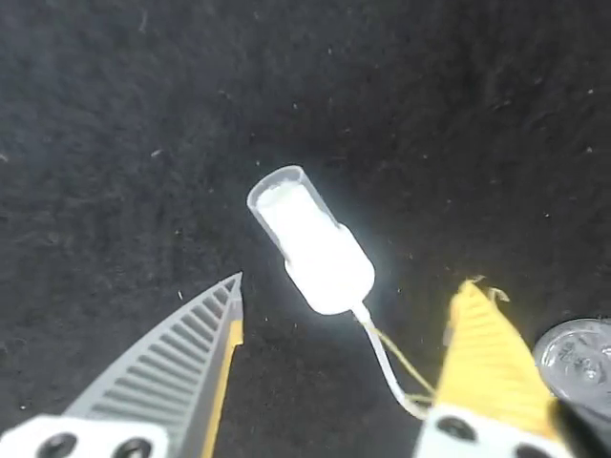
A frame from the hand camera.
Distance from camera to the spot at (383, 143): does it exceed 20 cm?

no

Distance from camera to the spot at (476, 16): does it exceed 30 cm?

no

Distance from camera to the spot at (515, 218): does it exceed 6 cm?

yes

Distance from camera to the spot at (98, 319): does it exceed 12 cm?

yes

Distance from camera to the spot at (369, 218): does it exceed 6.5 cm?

yes

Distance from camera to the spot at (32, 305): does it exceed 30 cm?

no

